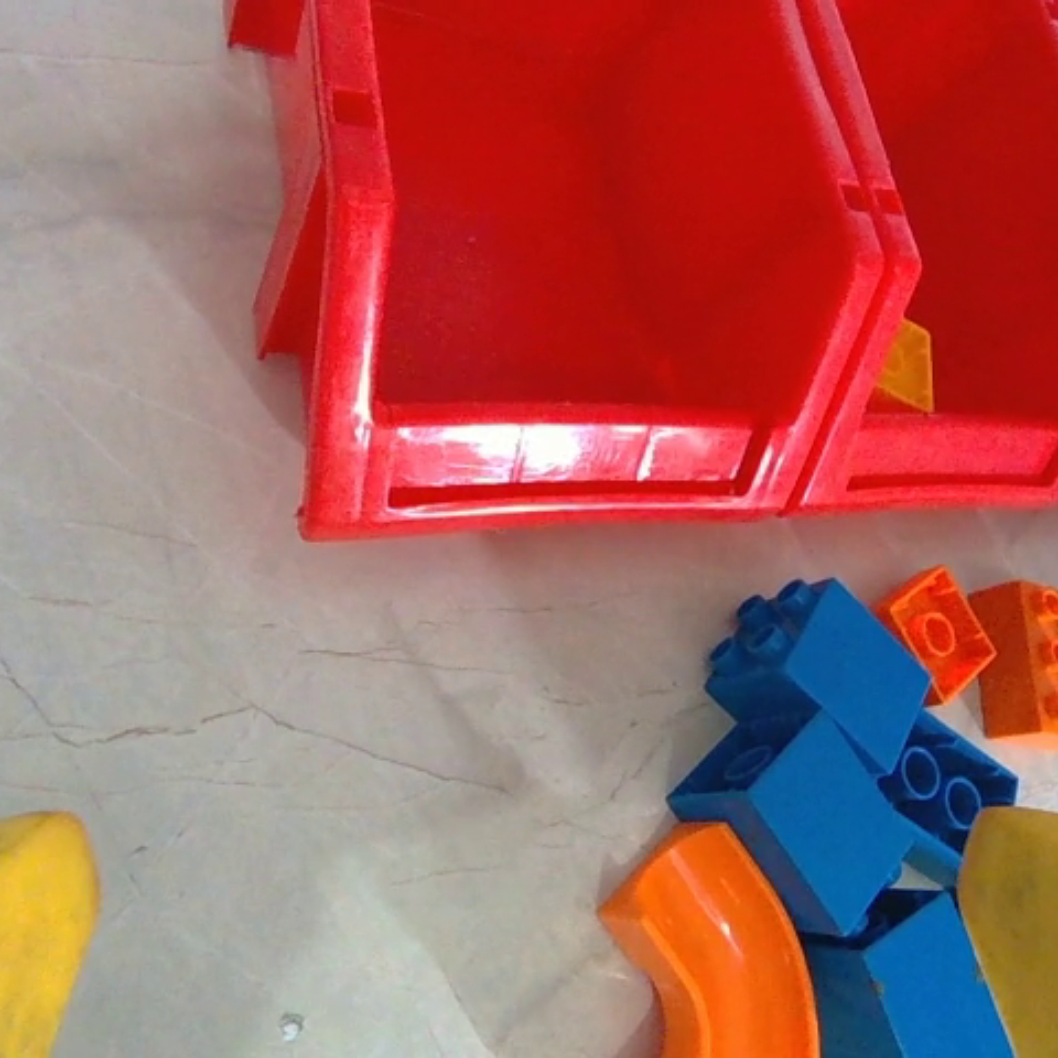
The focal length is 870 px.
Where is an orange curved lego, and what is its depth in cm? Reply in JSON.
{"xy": [699, 920], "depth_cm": 19.2}
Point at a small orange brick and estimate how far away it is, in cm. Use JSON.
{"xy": [931, 616], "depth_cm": 25.6}
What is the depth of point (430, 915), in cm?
18.0
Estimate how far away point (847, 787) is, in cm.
19.7
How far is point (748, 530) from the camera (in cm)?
25.1
